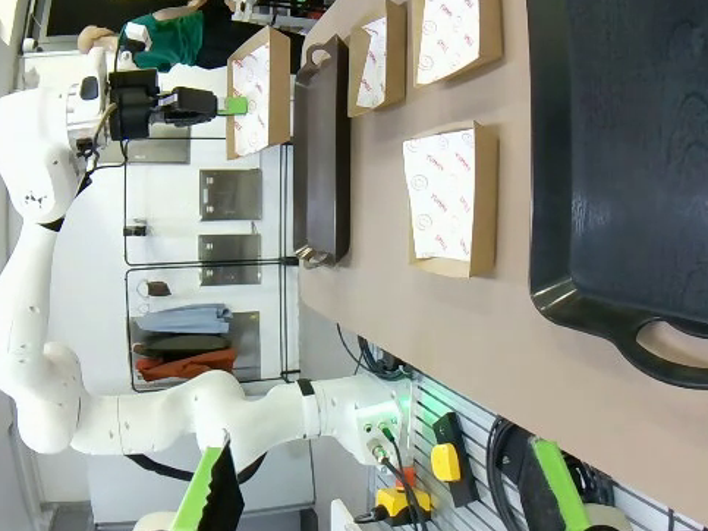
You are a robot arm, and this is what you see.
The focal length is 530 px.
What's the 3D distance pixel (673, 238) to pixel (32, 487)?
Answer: 4.606 m
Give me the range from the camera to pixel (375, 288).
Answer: 0.753 m
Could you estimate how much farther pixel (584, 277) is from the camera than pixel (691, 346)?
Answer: 0.090 m
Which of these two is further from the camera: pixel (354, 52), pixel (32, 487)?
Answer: Pixel (32, 487)
